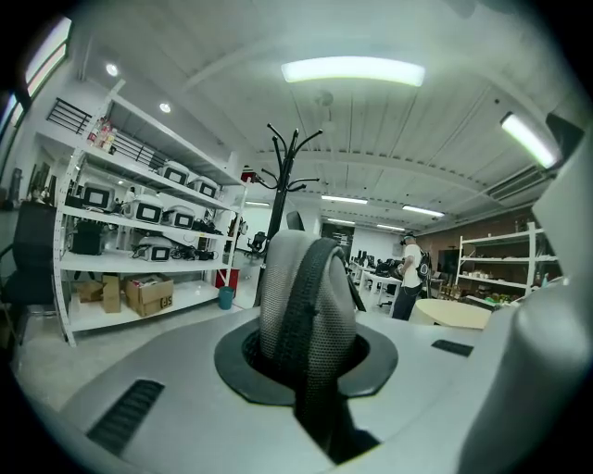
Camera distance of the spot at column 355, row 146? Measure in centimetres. The spot at column 355, row 146 sits about 200.1 cm away.
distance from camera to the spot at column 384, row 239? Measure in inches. Approximately 184.0 in.
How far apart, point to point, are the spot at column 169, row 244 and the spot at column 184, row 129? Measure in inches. Somewhere around 74.3 in.
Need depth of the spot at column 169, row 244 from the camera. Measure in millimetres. I'd say 1207 mm.
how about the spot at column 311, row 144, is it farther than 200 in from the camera No
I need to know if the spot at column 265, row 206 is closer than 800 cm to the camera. Yes
